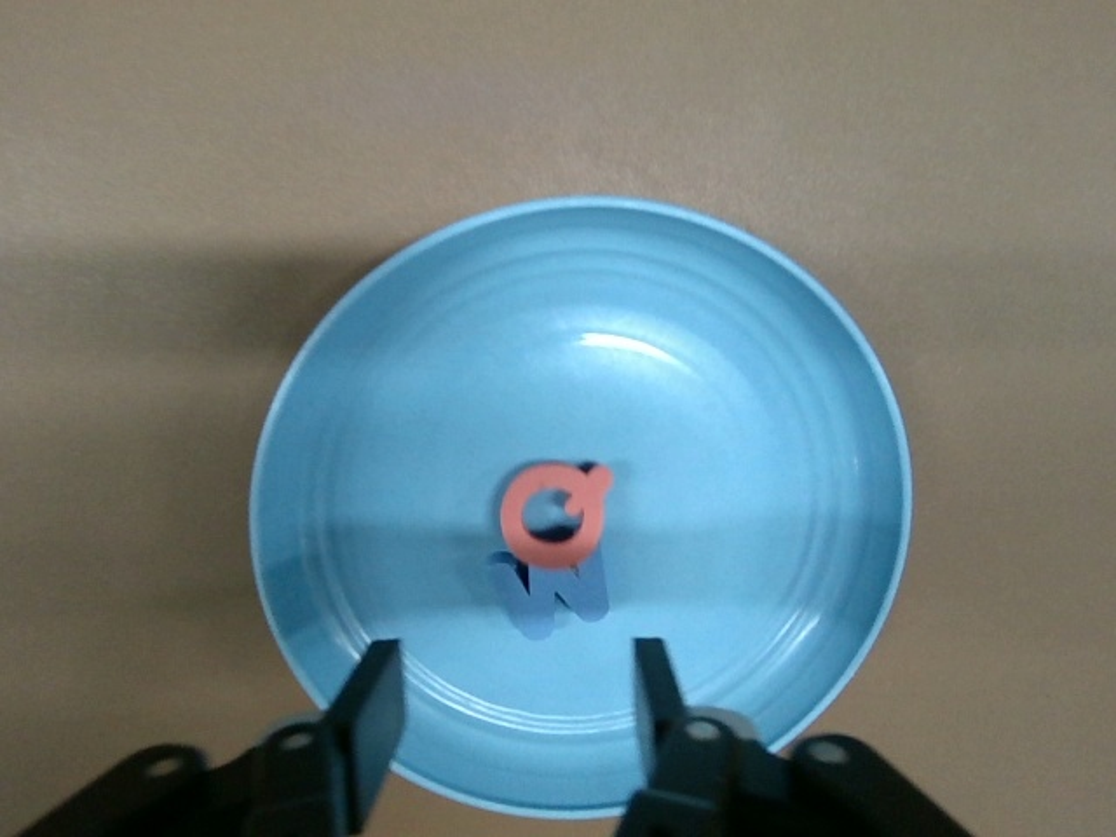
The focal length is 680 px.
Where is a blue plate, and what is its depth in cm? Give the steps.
Position in the image: (349, 436)
Edges: (270, 628), (885, 376)
Span in pixels = √((885 − 270)² + (628 − 376)²) = 665 px
Physical span ≈ 19.5 cm
Distance = focal length × physical span ÷ span in pixels = 680 × 19.5 ÷ 665 = 19.9 cm
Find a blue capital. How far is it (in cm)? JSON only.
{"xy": [555, 598], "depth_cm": 22.1}
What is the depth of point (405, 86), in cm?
19.3
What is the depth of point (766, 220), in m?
0.210
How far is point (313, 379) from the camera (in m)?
0.188
